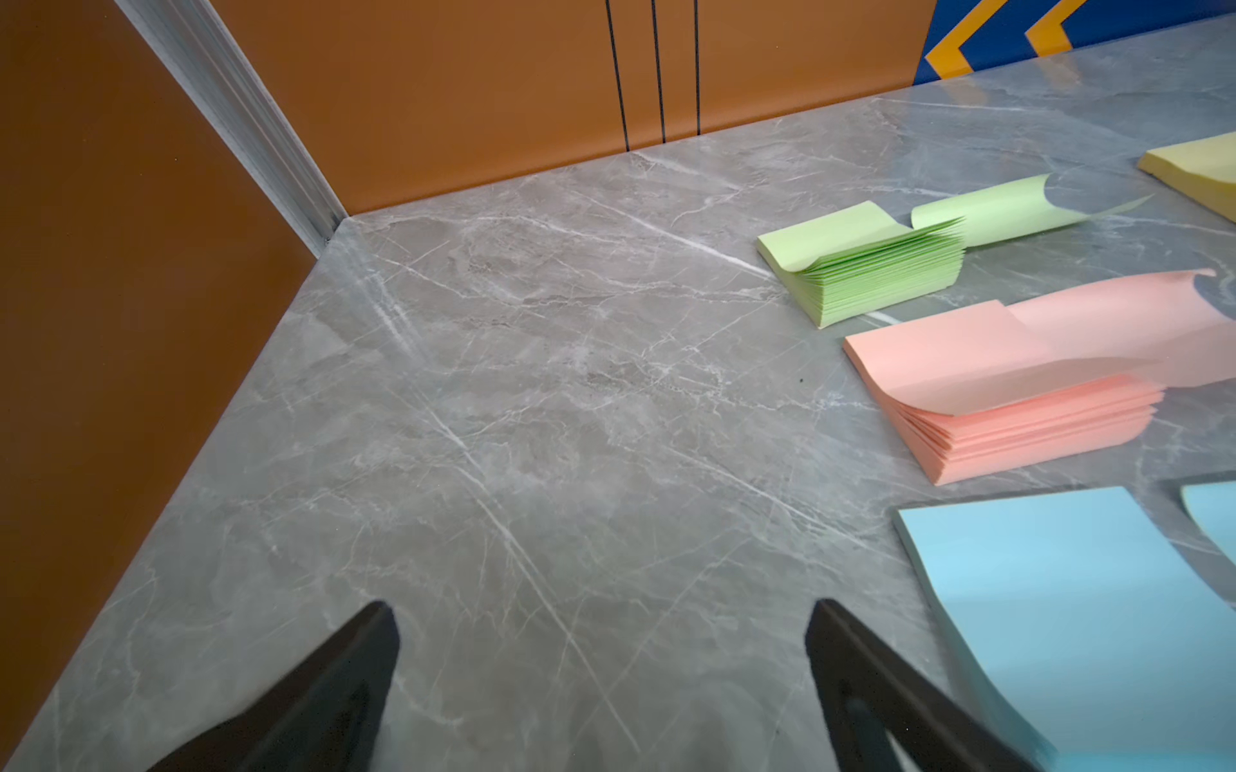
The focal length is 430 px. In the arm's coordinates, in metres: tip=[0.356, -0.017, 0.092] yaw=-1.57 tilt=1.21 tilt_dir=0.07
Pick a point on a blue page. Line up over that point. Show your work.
Blue page: pixel (1092, 625)
Where the gripper would land: (645, 688)
Error right in the image ≈ 0.139 m
Error up in the image ≈ 0.010 m
Image right, in the arm's axes = (cos(yaw), sin(yaw)) = (cos(-1.57), sin(-1.57)) = (0.001, -1.000)
Image up, in the arm's axes = (-sin(yaw), cos(yaw)) = (1.000, 0.001)
Move = error right × image right + error up × image up = 0.139 × (0.001, -1.000) + 0.010 × (1.000, 0.001) = (0.010, -0.139) m
New position = tip + move = (0.356, -0.017) + (0.010, -0.139) = (0.366, -0.156) m
Distance to move = √(0.010² + (-0.139)²) = 0.139 m
Already lined up (within 0.02 m)? 0.139 ≥ 0.02, so no
